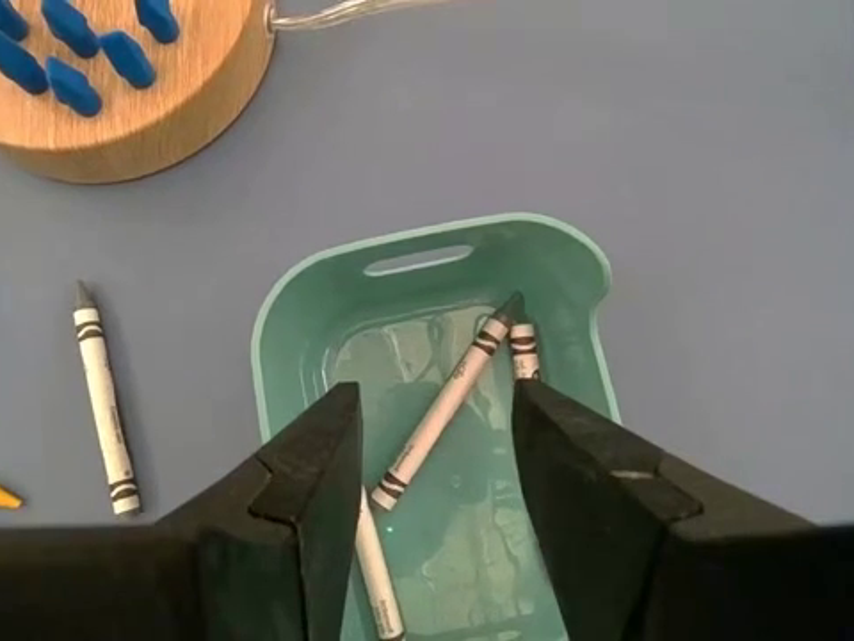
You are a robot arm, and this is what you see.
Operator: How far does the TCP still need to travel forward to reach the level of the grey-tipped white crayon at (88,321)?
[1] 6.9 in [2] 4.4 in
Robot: 2
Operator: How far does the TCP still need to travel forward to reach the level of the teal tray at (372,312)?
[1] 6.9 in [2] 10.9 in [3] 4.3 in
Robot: 3
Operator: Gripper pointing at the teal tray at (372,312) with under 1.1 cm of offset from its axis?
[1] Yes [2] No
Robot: 2
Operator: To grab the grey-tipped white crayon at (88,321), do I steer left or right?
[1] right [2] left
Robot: 2
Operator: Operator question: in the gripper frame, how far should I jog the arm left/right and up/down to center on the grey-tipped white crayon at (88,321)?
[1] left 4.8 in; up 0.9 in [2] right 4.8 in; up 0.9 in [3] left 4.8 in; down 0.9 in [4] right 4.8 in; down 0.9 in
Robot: 3
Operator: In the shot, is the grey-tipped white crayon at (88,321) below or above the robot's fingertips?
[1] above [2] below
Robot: 1
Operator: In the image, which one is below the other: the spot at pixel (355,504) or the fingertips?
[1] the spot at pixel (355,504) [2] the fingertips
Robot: 1
